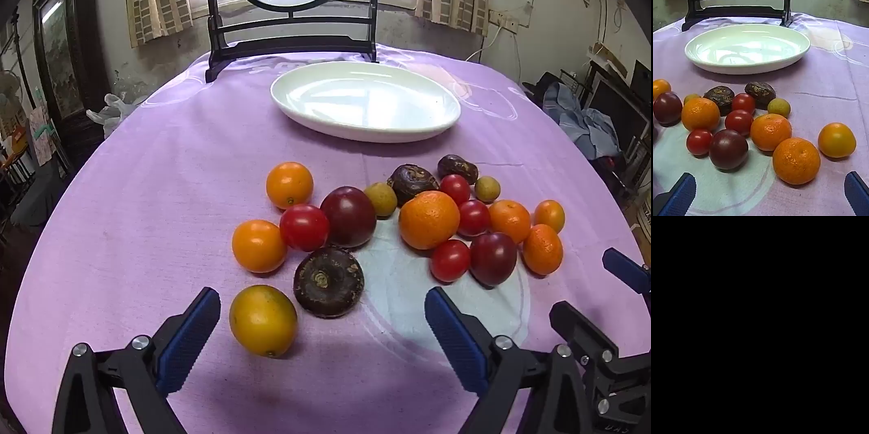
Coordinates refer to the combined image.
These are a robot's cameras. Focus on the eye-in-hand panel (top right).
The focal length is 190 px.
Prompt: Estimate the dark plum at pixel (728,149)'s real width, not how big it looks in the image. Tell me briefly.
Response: 3.7 centimetres, roughly.

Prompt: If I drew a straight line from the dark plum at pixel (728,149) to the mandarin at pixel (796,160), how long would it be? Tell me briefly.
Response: Best guess: 6.0 centimetres.

